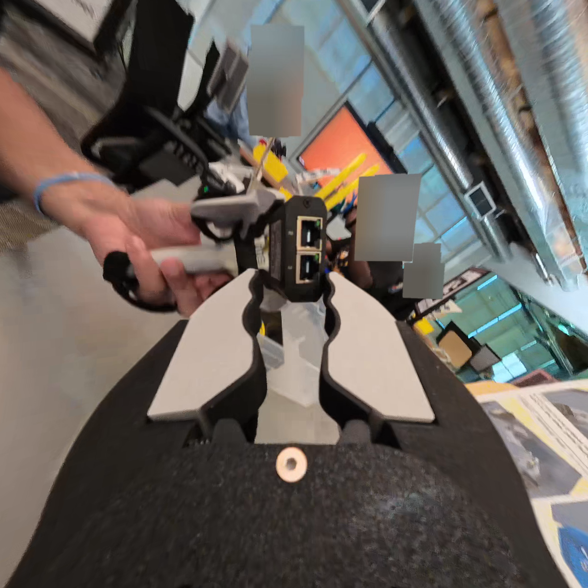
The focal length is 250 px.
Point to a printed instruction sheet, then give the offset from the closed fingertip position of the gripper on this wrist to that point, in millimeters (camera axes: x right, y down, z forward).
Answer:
(540, 445), offset (339, 219, 196)

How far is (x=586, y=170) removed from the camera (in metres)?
2.428

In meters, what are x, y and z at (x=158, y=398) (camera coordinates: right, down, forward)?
(-0.036, 0.028, 0.065)

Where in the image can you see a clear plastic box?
(295, 366)

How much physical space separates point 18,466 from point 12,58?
2865mm

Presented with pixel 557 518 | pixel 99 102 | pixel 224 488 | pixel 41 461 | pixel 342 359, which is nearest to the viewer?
pixel 224 488

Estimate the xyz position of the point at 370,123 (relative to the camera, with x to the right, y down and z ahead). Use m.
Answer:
(1.021, -2.271, 3.282)

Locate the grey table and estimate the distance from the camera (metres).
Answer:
(47, 318), 0.262 metres

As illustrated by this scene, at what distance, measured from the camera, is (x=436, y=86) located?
3772 millimetres

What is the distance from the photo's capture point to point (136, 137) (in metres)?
1.064

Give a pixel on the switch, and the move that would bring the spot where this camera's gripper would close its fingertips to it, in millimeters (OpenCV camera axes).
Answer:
(305,244), offset (6, -15, -16)

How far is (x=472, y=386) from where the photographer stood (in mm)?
431

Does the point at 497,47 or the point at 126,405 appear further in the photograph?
the point at 497,47

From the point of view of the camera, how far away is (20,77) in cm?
162.4

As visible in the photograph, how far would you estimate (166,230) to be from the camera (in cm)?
22.3

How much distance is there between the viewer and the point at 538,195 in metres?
3.213

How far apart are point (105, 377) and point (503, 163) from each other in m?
4.489

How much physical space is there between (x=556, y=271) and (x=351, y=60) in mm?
4844

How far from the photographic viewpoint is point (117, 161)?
3.207ft

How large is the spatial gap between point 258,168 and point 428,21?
9.947 feet

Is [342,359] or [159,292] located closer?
[342,359]
